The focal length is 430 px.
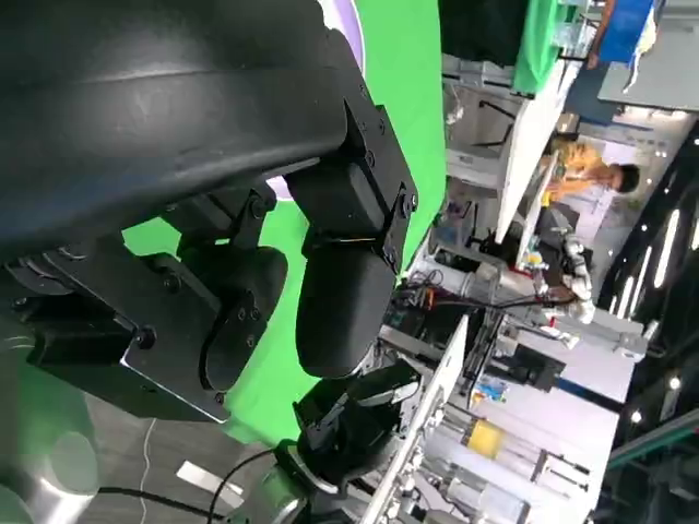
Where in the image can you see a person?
(584, 169)

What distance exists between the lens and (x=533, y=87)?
101.2cm

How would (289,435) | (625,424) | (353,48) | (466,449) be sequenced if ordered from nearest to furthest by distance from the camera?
(353,48) < (289,435) < (466,449) < (625,424)

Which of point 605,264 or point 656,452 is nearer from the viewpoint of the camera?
point 656,452

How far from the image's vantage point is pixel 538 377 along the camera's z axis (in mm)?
2879

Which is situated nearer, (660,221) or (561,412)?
(561,412)

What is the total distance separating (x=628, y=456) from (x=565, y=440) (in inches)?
43.22

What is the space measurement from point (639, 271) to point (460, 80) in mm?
3857

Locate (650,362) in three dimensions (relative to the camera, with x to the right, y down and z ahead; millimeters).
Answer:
(2617, 886, 3776)

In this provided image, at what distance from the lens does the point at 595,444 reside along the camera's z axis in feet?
9.164

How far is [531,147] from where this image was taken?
4.637 feet

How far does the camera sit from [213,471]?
1632 mm

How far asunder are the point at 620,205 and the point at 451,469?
304.9cm

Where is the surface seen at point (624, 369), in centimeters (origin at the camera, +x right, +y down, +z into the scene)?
(186.6, 73.9, 296.0)

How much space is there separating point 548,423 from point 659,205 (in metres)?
2.406

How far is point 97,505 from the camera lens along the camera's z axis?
1.185 meters

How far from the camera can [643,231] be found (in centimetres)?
403.4

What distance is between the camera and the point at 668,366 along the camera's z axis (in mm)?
3522
